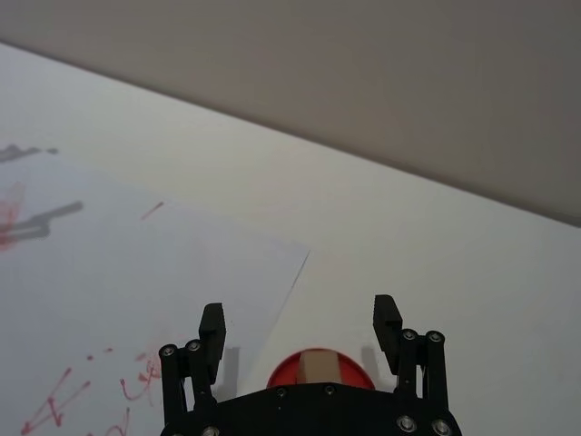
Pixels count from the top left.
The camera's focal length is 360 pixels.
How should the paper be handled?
Lift it gently by an edge so it doesn't crease or tear.
Looking at this photo, is the spot at (492, 346) farther from the camera than the spot at (372, 156)?
no
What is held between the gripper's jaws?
Nothing, they're open
How far is the paper at (137, 263) from me, looking through this camera in meters? No need to be exact.
0.26
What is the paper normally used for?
Writing or drawing on
